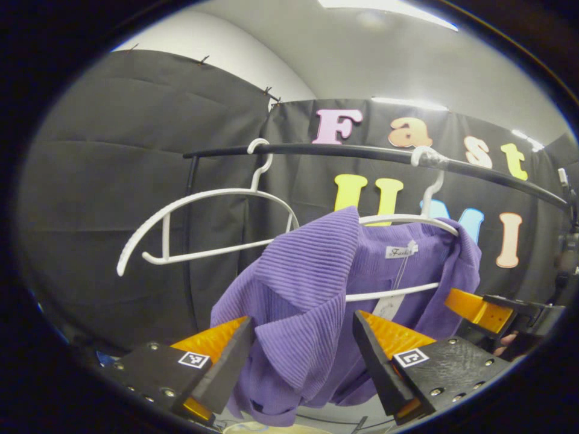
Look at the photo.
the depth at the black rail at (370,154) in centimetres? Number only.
22.8
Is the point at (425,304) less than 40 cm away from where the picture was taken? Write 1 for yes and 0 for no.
1
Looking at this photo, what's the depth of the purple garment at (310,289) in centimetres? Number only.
13.1
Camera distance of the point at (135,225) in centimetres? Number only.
64.7
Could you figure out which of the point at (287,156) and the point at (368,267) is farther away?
point at (287,156)
